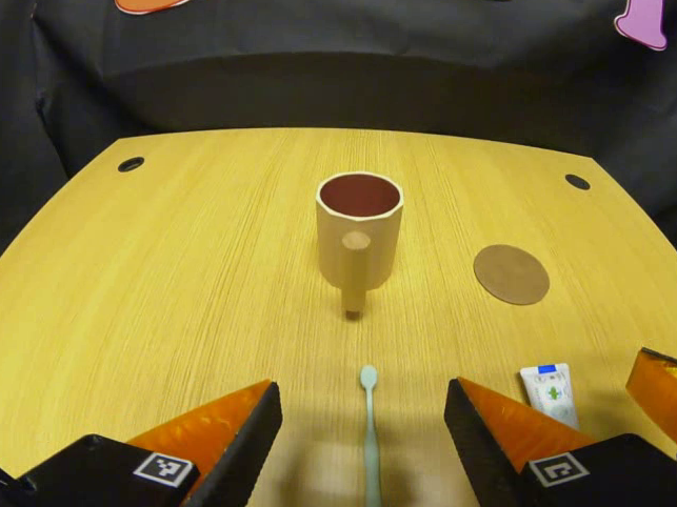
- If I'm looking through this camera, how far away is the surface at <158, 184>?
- 48.9 cm
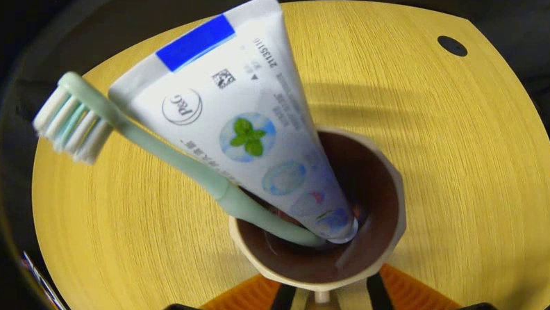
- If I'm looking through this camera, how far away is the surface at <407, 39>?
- 23.8 cm
